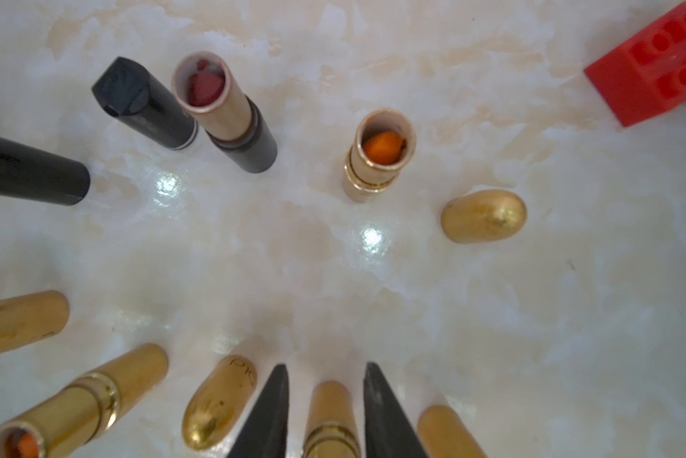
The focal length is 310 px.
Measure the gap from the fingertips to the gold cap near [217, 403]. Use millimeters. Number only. 39
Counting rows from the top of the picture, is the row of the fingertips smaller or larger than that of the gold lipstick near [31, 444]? smaller
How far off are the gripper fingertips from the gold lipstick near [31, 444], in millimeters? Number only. 79
